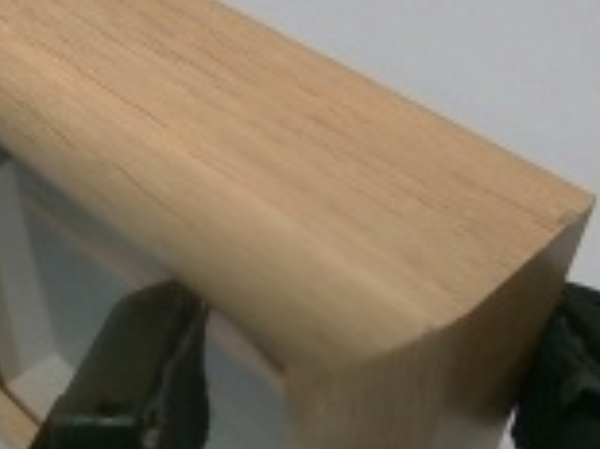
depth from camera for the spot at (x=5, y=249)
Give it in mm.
139 mm

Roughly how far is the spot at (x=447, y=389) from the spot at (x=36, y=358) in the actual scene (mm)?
112 mm

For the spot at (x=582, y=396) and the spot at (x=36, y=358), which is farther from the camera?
The spot at (x=36, y=358)

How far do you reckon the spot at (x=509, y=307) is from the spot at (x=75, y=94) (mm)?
49 mm

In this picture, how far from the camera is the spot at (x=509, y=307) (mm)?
75 mm

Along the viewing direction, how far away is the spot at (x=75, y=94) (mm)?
90 mm

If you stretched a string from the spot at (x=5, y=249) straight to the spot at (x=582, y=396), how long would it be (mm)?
97 mm

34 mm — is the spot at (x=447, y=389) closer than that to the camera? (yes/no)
No

